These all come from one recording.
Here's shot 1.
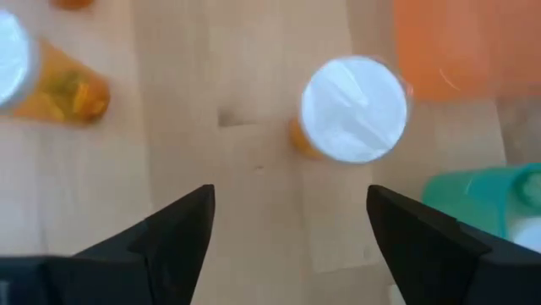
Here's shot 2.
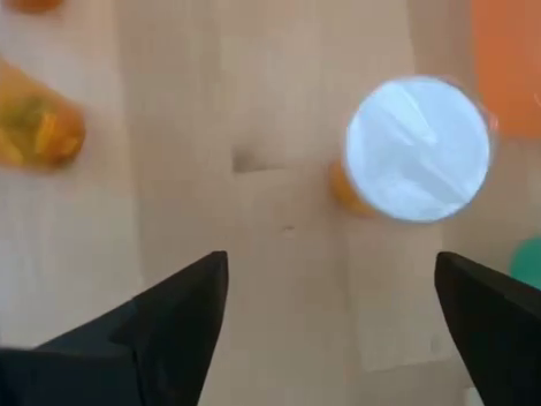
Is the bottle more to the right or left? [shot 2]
left
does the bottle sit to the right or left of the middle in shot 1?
left
